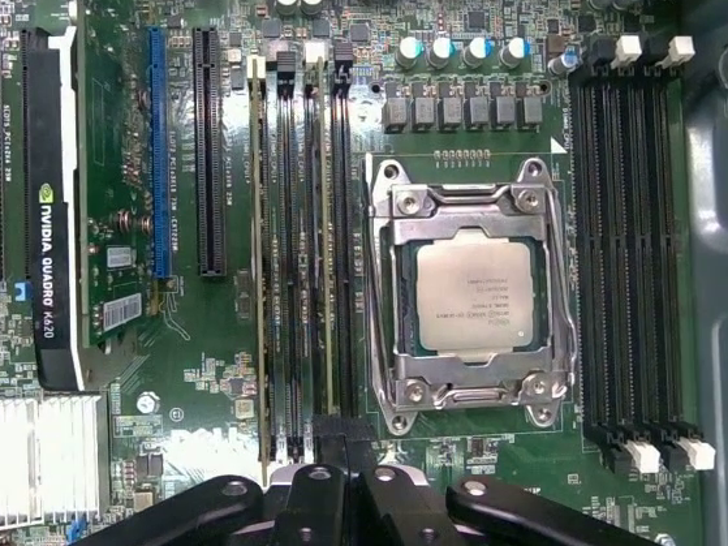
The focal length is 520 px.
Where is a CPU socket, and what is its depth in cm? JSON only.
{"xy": [472, 326], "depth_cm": 18.9}
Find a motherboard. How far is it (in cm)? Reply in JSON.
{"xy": [367, 176], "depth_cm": 19.1}
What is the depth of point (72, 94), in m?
0.122
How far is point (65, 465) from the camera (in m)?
0.179
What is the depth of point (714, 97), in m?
0.195
